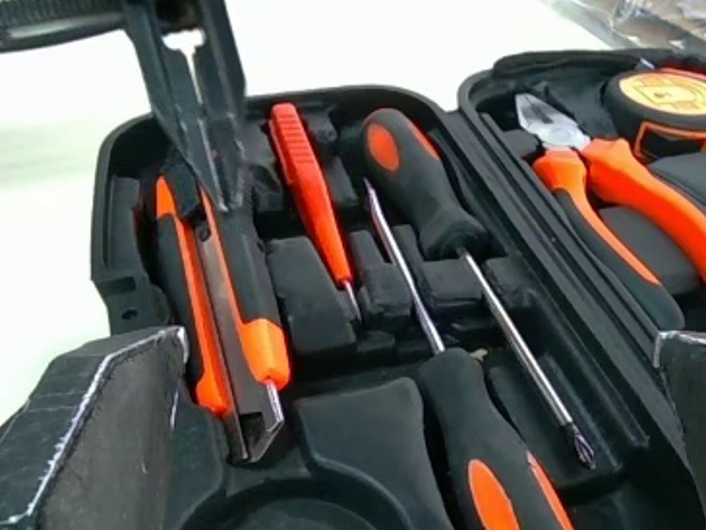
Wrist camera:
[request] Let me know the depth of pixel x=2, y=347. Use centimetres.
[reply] 25.8
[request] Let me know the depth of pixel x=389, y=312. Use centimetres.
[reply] 24.1
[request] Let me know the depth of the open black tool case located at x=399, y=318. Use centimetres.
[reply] 24.1
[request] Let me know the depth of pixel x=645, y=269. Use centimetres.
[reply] 24.8
